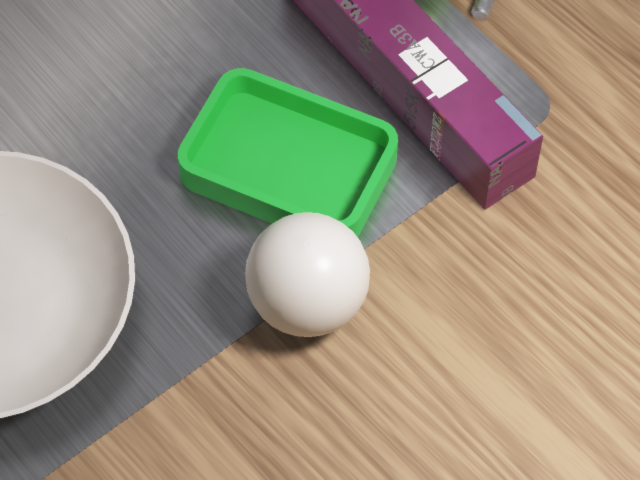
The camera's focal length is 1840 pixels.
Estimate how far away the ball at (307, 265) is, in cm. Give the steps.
Physical size: about 6.5 cm
Edge pixels: (307, 212), (307, 336)
Size in pixels = 336 - 212 = 124 px
Distance from the camera = focal length * physical size / size in pixels = 1840 * 6.5 / 124 = 96.5 cm
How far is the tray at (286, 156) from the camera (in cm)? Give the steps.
Physical size: about 11.3 cm
Edge pixels: (195, 121), (380, 192)
Size in pixels = sqrt((380 - 195)^2 + (192 - 121)^2) = 198 px
Distance from the camera = focal length * physical size / size in pixels = 1840 * 11.3 / 198 = 105.0 cm
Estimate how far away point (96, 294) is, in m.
1.001
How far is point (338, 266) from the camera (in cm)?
95.4
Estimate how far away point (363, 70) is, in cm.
108.1
